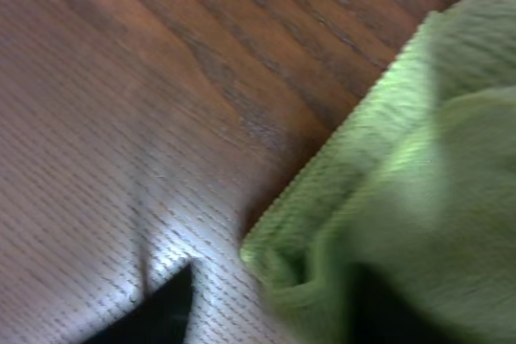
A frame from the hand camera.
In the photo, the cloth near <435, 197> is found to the right of the gripper.
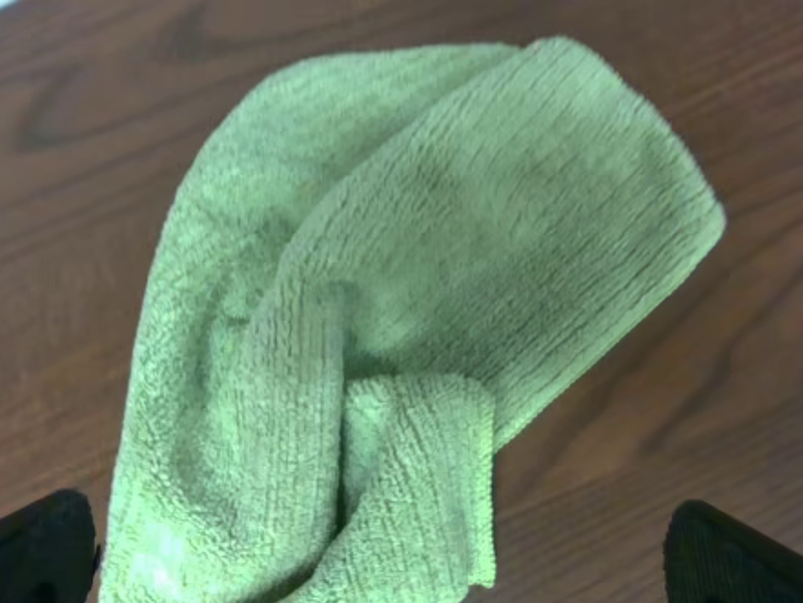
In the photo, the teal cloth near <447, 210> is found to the right of the gripper.
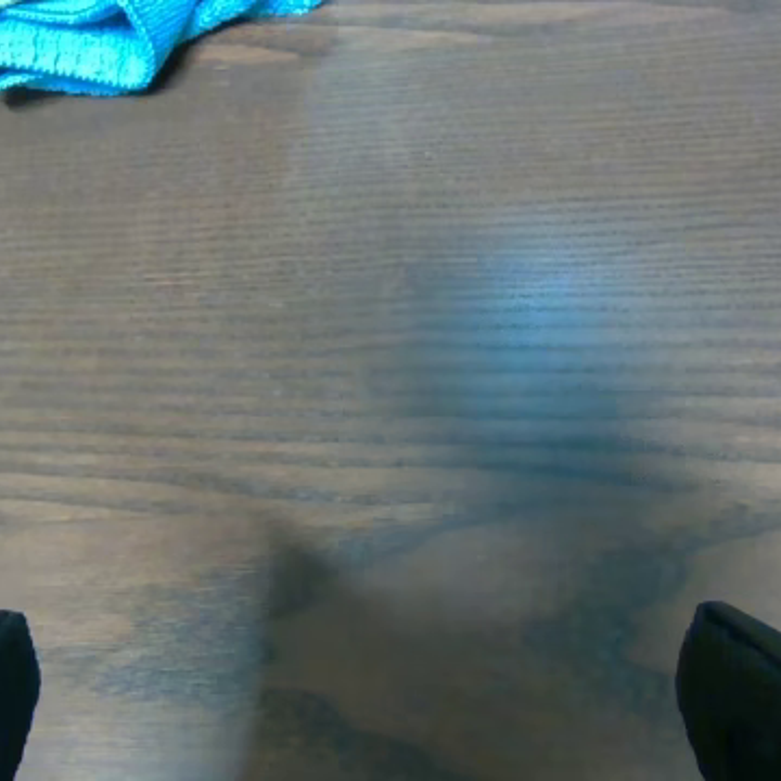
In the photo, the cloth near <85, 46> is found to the left of the gripper.
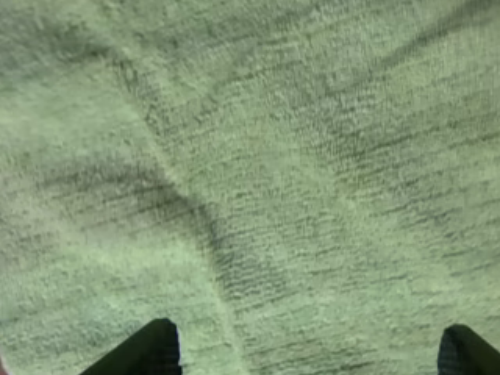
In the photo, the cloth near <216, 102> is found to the left of the gripper.
